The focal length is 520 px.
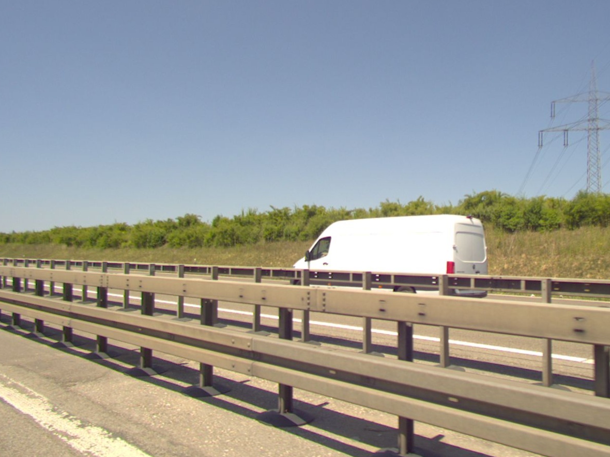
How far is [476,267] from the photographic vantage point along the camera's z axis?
1224cm

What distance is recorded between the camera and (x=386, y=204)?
42.9 meters

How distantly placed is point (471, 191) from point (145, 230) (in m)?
47.4

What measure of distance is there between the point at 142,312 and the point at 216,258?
131 feet

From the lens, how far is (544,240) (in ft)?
36.4

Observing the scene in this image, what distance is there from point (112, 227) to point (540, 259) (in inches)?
3151

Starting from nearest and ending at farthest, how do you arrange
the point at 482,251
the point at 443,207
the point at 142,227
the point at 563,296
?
the point at 563,296 < the point at 482,251 < the point at 443,207 < the point at 142,227

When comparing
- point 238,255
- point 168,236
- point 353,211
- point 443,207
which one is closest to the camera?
point 443,207

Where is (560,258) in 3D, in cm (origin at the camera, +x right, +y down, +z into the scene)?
(577, 66, 1104)

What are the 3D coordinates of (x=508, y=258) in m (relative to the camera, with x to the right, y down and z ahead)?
(4.79, 0.70, 11.65)

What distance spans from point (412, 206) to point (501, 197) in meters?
7.22

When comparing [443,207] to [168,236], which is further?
[168,236]

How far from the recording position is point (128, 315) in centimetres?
1256

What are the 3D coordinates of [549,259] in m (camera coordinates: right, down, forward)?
(5.46, 0.68, 10.93)

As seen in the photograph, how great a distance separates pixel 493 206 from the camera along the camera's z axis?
35.6 m

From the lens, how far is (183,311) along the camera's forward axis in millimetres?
11543

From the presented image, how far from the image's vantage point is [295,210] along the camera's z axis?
52735mm

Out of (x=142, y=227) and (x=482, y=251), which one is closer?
(x=482, y=251)

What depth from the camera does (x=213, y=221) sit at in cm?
6243

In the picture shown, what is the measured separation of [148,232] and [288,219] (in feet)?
86.9

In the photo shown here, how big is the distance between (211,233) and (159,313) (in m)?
44.5

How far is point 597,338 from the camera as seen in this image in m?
2.40

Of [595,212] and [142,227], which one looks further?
[142,227]
